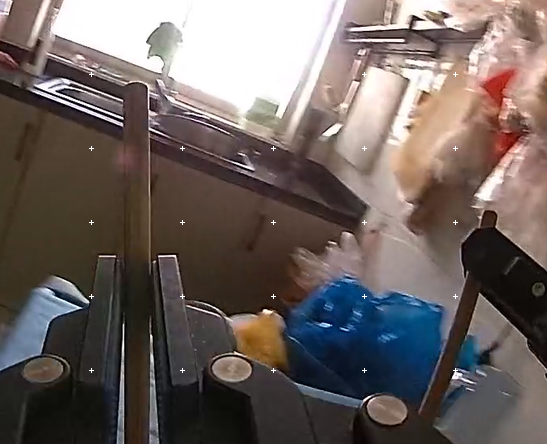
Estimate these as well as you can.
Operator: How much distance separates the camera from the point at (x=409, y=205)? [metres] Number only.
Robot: 1.26
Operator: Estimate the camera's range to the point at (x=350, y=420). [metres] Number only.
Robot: 0.08
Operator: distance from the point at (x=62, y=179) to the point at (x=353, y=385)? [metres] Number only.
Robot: 1.05
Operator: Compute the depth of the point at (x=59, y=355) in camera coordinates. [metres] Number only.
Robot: 0.09
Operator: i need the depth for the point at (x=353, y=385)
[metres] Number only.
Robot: 0.93
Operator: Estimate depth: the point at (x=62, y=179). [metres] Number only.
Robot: 1.44
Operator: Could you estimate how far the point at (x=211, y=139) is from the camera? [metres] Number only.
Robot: 1.59
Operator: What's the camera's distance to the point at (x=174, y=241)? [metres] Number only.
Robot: 1.57
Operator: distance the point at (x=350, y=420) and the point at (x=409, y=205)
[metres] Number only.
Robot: 1.23
